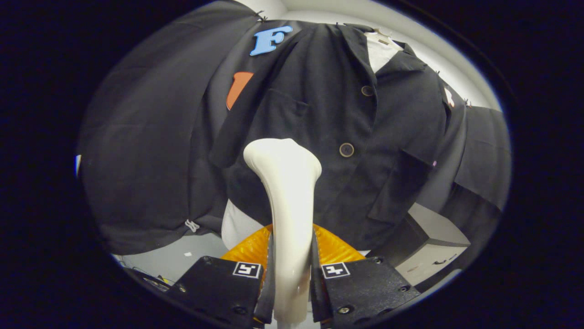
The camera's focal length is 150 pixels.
**Question:** Locate the dark shirt and estimate the distance from the camera (centimetres). Answer in JSON.
**Answer:** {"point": [328, 119], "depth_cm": 21.1}

**Question:** Any cream steamer in view? Answer in JSON.
**Answer:** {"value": true}

**Question:** Estimate how far point x=169, y=145 lies from point x=389, y=88 in the physical scene. Report lengths in centimetres. Answer in JSON.
**Answer:** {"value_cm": 100.8}

